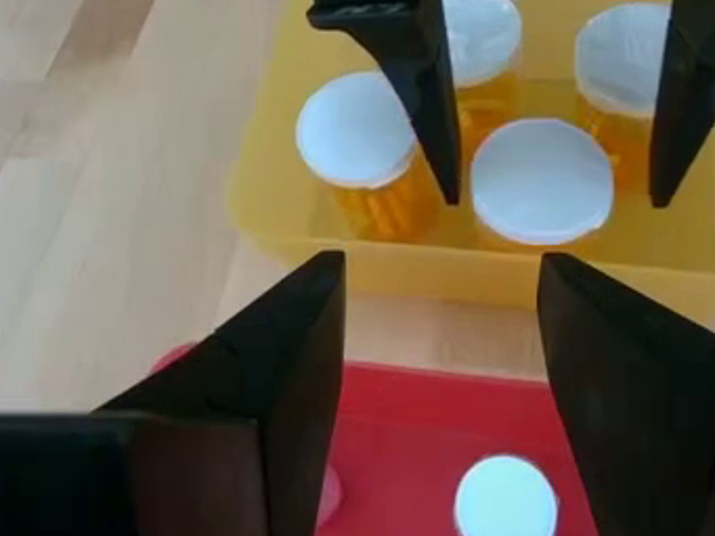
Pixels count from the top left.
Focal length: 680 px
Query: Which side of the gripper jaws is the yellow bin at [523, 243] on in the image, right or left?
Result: right
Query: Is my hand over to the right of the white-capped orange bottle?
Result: No.
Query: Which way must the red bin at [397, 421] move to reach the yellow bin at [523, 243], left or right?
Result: right
